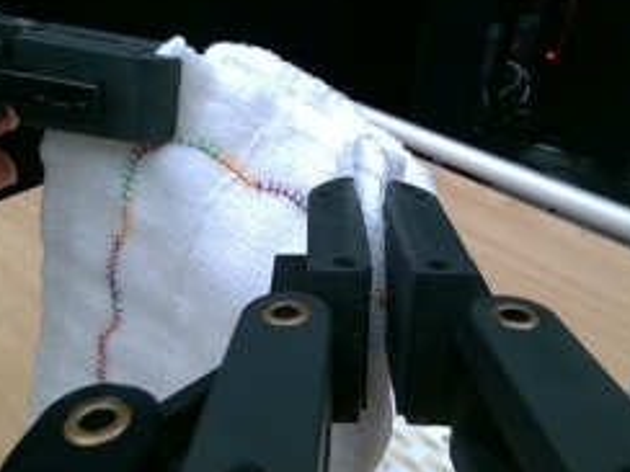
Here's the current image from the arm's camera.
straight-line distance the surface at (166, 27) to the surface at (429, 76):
69.8 cm
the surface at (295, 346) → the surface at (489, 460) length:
2.9 cm
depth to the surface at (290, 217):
13.2 cm
